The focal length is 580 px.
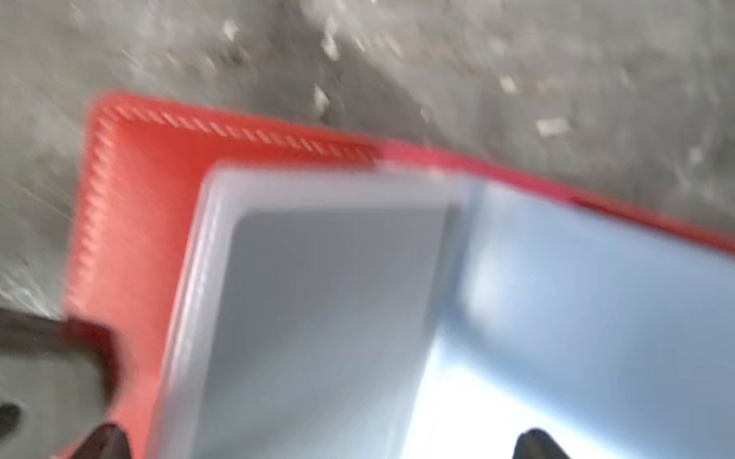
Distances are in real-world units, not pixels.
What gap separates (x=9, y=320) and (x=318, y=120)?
0.252ft

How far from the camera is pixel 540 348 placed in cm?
13.0

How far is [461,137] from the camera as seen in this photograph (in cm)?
13.1

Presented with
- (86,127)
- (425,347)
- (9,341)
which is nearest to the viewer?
(9,341)

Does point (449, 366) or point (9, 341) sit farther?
point (449, 366)

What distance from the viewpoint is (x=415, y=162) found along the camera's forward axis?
134 millimetres

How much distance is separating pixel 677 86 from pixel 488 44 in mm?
37

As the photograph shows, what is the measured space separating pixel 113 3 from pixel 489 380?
0.438ft

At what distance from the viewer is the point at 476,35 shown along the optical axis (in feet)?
0.409

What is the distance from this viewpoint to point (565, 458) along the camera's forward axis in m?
0.092

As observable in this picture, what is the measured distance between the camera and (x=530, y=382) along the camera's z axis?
0.434ft

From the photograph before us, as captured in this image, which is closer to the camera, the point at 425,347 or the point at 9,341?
the point at 9,341

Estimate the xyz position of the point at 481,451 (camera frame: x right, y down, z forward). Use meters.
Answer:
(0.024, 0.044, 0.140)

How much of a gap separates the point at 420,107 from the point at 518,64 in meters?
0.023

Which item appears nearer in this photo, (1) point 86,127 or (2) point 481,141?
(2) point 481,141

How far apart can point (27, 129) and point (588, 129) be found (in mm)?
160

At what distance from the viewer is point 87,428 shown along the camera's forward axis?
0.398 feet

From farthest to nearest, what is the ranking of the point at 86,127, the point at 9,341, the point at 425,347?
the point at 86,127
the point at 425,347
the point at 9,341

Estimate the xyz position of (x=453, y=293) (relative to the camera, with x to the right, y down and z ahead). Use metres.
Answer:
(0.018, 0.012, 0.134)

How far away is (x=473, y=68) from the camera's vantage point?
127 mm

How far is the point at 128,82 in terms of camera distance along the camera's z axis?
0.516 ft

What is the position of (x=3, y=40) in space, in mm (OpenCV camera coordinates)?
(-115, -56, 170)

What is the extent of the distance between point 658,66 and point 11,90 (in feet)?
0.588
